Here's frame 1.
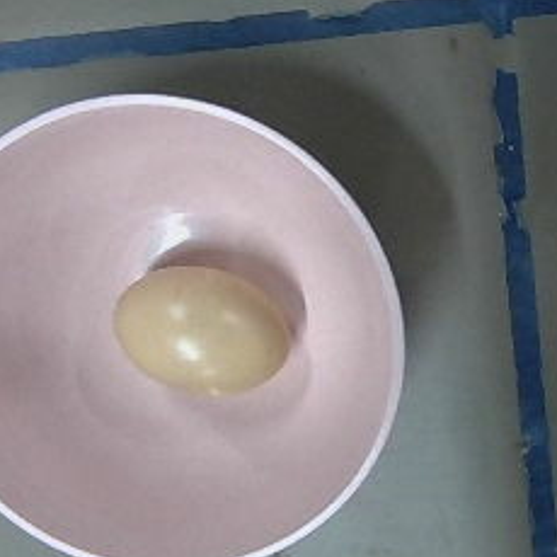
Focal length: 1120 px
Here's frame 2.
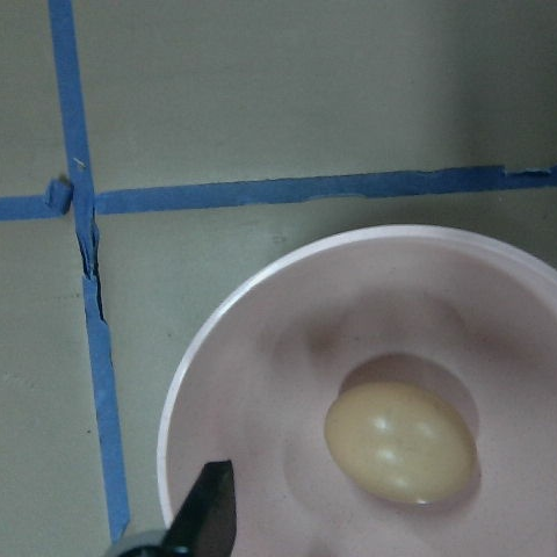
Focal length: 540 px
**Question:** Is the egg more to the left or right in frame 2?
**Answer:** right

